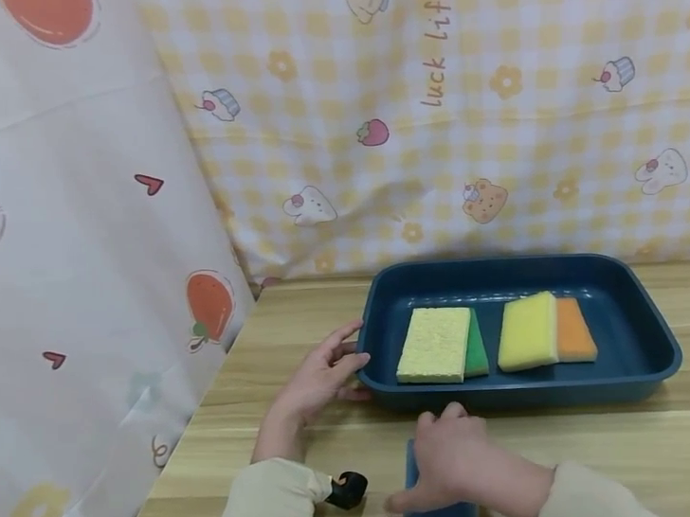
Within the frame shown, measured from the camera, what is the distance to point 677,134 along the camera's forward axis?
0.502m

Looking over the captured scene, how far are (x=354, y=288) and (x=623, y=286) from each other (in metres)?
0.406

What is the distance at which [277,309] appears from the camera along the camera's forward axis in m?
0.770

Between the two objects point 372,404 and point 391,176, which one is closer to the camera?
point 372,404

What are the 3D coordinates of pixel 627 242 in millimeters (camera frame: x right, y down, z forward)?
(416, -28, 588)

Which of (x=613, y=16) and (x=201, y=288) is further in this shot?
(x=201, y=288)

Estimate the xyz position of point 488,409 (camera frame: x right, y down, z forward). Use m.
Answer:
(0.156, 0.186, 0.461)

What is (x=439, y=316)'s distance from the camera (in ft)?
1.801

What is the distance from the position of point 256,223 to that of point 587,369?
497mm

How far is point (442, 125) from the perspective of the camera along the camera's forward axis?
567mm

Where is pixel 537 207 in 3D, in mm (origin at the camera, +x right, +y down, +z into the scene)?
(264, -80, 577)

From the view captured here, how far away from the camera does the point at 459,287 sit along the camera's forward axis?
0.646 metres

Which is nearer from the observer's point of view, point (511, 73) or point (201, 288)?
point (511, 73)

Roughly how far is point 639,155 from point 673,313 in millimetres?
241

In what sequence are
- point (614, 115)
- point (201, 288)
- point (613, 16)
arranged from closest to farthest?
point (613, 16)
point (614, 115)
point (201, 288)

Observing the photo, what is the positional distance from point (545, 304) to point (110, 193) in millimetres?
483

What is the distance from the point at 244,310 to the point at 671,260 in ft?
2.163

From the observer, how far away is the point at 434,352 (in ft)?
1.659

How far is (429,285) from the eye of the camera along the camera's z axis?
0.629 m

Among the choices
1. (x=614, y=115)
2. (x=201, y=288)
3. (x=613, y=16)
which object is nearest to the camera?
(x=613, y=16)

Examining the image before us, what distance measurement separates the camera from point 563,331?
47.9 centimetres

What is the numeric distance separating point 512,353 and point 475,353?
0.157ft

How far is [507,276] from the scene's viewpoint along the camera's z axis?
64.0 cm
